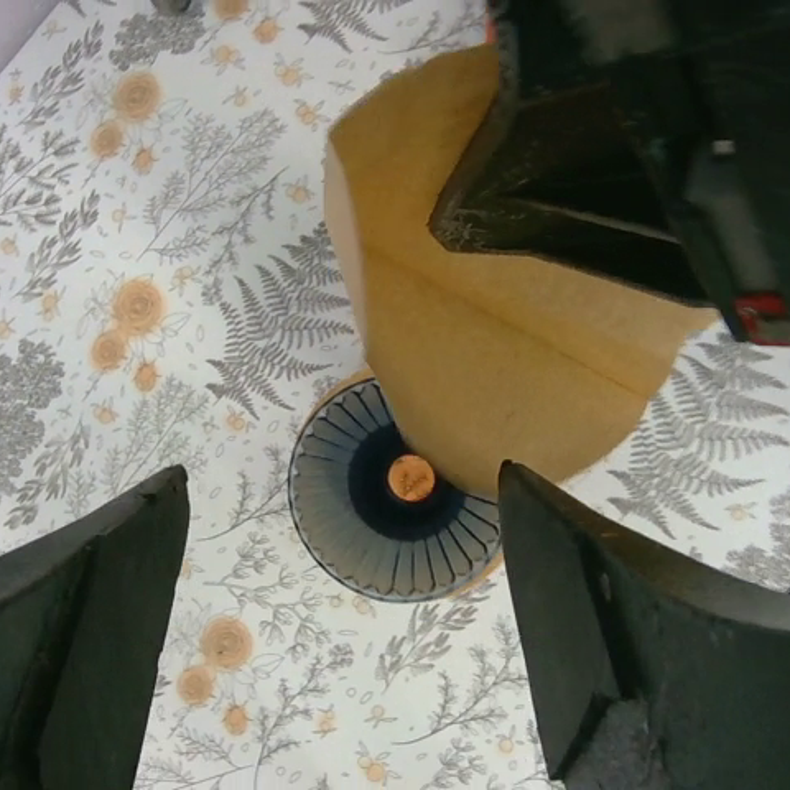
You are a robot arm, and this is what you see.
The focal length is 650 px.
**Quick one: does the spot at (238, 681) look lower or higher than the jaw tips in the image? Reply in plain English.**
The spot at (238, 681) is lower in the image.

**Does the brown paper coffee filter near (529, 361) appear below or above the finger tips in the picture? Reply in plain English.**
In the picture, the brown paper coffee filter near (529, 361) is above the finger tips.

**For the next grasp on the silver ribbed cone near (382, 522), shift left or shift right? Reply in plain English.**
Aligning the TCP with the silver ribbed cone near (382, 522) requires a shift to the right.

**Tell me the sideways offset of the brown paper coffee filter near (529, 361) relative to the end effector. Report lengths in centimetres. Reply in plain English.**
The horizontal offset in the image from the tool tip to the brown paper coffee filter near (529, 361) is 5.1 cm right.

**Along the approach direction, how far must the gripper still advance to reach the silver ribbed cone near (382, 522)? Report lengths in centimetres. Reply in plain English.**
To be level with the silver ribbed cone near (382, 522), the gripper must still advance 8.1 cm.

